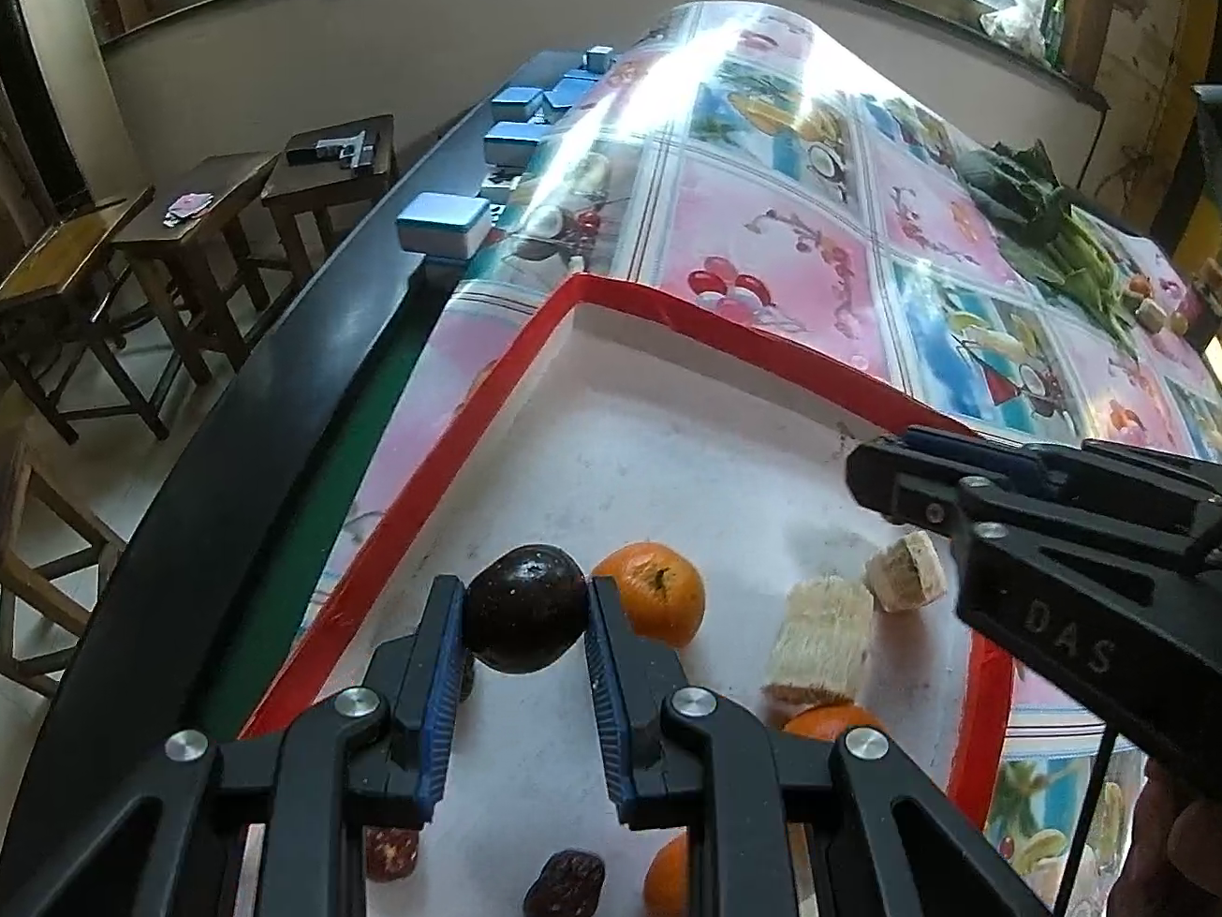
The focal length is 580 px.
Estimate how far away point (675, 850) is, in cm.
11.4
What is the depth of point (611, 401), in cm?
22.4
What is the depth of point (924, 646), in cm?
16.0
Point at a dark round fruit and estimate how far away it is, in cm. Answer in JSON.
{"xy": [528, 602], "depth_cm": 10.9}
